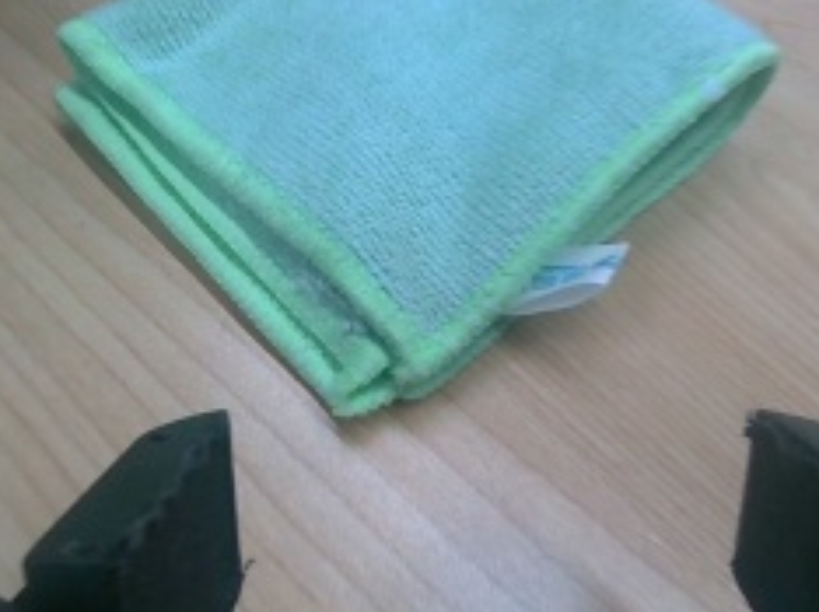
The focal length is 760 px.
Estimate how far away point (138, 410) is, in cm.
15.1
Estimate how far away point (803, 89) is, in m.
0.200
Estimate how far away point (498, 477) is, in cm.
14.6
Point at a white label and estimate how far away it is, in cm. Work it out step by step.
Position in the image: (568, 278)
Opposite edges: (525, 314), (620, 242)
Apparent span = sqrt((620 - 525)^2 + (314 - 242)^2) = 119 px
Actual span: about 2.4 cm
Depth = focal length * actual span / apparent span = 760 * 2.4 / 119 = 15.3 cm
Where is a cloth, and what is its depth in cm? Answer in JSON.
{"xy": [418, 155], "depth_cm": 15.6}
